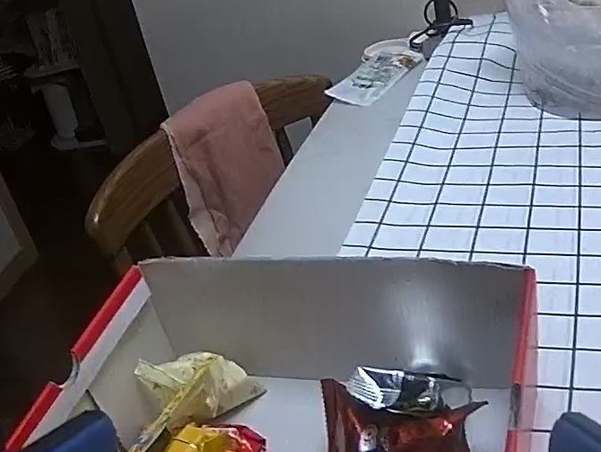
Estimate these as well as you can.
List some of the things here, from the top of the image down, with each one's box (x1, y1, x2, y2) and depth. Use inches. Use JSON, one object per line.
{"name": "wooden chair", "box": [85, 76, 331, 274], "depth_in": 32.9}
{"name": "pink towel", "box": [161, 82, 284, 256], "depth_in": 36.4}
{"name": "black snack packet", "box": [345, 367, 472, 416], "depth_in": 13.8}

